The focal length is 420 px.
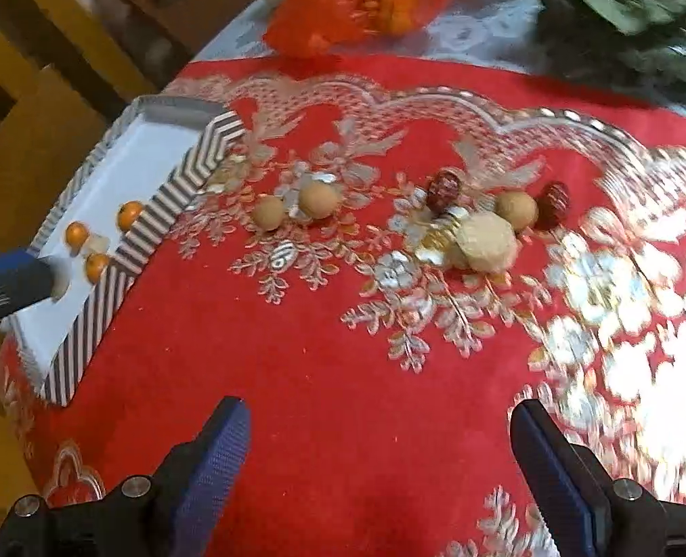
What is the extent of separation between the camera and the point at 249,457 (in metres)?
0.236

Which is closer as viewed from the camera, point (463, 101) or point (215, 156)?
point (463, 101)

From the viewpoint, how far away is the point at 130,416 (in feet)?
0.940

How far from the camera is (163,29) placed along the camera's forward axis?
74.7 cm

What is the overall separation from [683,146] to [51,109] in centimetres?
100.8

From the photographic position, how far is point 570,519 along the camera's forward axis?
6.5 centimetres

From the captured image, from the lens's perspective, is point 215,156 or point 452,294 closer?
point 452,294

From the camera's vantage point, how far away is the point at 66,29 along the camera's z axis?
0.636m

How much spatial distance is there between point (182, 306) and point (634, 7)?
1.393 feet

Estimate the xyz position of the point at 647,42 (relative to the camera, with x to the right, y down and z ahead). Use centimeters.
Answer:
(21.4, -17.6, 20.4)

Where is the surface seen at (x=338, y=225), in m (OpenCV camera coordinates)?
(-0.003, -0.037, 0.286)

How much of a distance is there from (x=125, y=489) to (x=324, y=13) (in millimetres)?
357

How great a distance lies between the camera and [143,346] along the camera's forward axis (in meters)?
0.311

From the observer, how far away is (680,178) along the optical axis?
20.3 centimetres

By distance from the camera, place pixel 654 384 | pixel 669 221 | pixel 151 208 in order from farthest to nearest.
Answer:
pixel 151 208, pixel 669 221, pixel 654 384

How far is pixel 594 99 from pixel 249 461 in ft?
1.166

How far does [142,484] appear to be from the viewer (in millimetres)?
74

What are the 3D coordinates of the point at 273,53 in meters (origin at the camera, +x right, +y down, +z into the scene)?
(-0.089, -0.274, 0.451)

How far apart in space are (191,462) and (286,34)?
0.435m

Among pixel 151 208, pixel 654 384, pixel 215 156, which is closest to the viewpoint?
pixel 654 384

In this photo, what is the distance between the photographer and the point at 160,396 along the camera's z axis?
0.283m

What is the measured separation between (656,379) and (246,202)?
1.036ft
